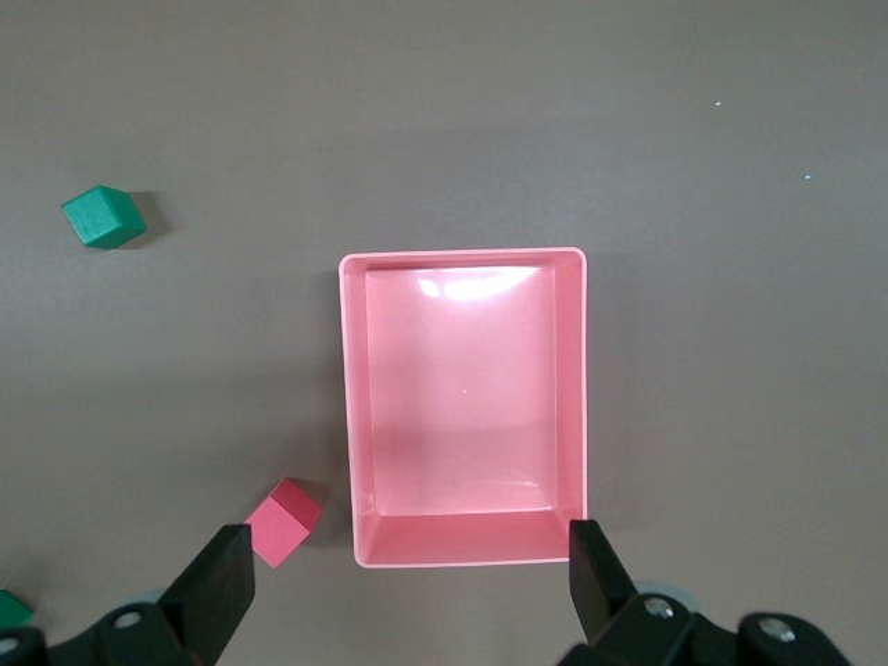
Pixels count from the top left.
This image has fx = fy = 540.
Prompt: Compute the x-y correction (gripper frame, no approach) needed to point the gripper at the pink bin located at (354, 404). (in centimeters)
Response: You'd move 8.1 centimeters to the left and 5.7 centimeters down.

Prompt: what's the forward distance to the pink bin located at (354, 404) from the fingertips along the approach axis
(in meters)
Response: 0.387 meters more.

